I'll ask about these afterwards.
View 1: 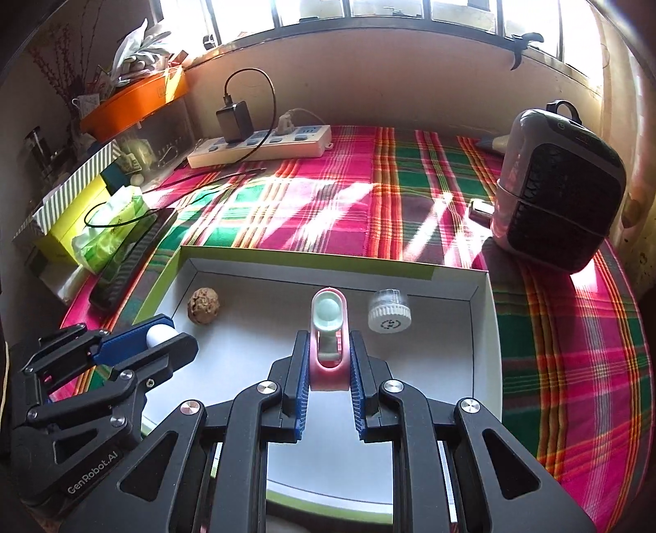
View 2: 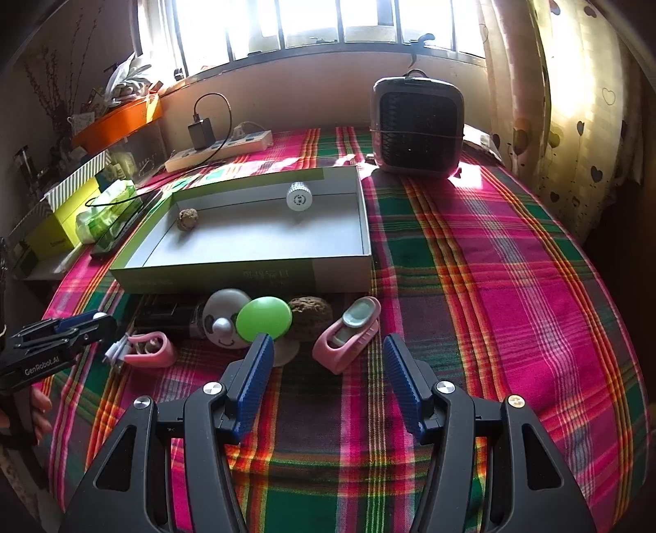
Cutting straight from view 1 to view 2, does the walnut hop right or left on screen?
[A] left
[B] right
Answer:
B
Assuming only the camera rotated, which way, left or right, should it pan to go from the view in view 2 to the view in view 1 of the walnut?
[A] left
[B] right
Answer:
B
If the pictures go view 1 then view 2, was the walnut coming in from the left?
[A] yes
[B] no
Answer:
A
